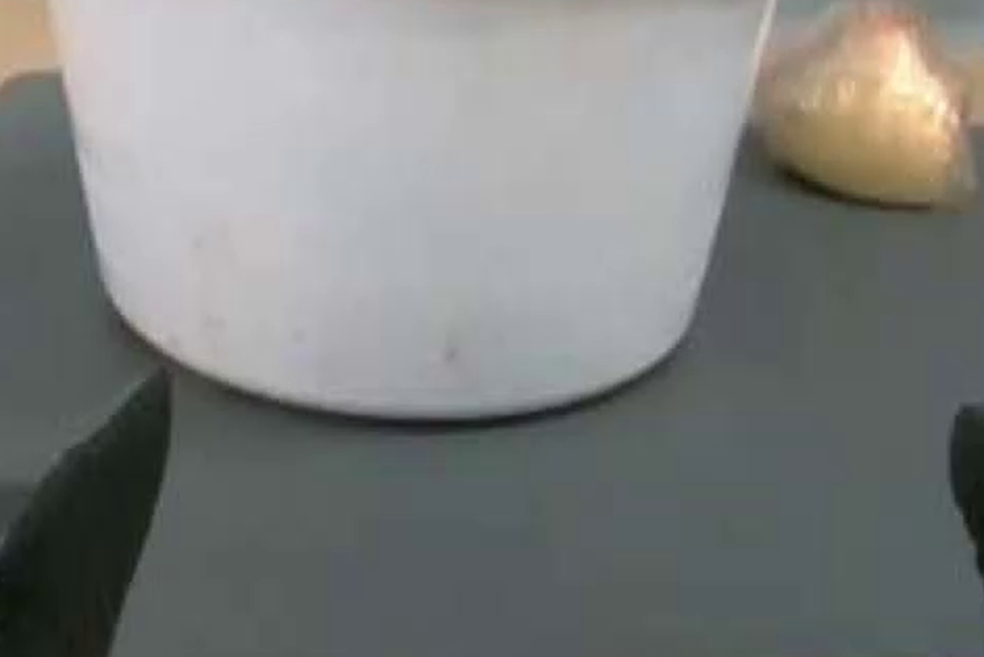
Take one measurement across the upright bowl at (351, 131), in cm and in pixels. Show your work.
Actual size: about 18.6 cm
Edges: (64, 95), (730, 179)
Size in the image = sqrt((730 - 64)^2 + (179 - 95)^2) = 671 px
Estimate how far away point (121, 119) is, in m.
0.257
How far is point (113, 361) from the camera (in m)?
0.288
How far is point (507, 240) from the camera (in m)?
0.256
